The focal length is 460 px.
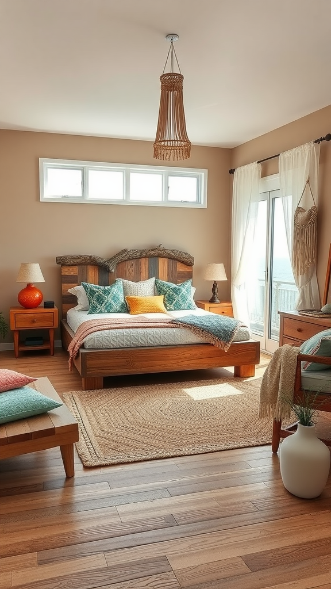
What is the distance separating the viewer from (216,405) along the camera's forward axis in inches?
145

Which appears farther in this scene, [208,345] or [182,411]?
[208,345]

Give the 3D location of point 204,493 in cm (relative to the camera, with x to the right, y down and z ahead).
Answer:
(20, 102, 238)

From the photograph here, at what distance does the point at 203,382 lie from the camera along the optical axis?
14.4 feet

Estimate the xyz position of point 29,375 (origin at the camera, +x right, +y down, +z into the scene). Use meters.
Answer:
(-1.34, 0.79, 4.55)

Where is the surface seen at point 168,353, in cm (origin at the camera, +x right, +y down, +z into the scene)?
(2, 55, 433)

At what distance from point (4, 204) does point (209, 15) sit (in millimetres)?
3614

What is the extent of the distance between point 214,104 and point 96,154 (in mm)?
1974

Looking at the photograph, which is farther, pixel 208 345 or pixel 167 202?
pixel 167 202

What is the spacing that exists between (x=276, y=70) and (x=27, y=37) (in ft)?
6.22

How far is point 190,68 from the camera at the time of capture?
3.65m

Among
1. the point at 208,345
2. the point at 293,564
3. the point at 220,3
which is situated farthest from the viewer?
the point at 208,345

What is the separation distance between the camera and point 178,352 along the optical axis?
4.37 meters

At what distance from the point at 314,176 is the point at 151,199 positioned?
2390mm

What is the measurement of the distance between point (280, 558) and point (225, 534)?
25 centimetres

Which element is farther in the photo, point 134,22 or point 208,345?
point 208,345

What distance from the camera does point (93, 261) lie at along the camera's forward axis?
5.89m

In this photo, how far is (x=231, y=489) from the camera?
7.92ft

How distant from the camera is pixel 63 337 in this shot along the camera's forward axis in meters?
5.65

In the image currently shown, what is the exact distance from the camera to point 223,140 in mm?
6031

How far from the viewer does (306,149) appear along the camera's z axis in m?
4.70

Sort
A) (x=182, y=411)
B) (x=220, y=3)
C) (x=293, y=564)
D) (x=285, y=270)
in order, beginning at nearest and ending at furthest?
(x=293, y=564), (x=220, y=3), (x=182, y=411), (x=285, y=270)

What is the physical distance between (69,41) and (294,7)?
150cm
